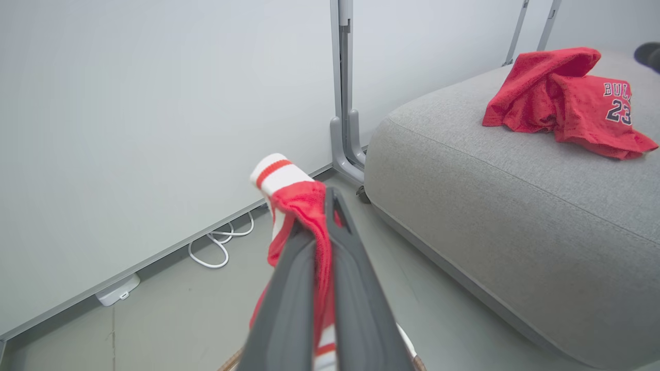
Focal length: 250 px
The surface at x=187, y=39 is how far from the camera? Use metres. The depth is 0.47m.
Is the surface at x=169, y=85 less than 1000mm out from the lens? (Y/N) Y
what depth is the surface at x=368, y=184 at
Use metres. The camera is 0.64m from the surface at x=368, y=184.
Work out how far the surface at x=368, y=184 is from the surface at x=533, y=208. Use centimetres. ~36cm
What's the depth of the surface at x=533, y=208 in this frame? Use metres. I'd say 0.34m.
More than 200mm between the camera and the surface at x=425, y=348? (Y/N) Y
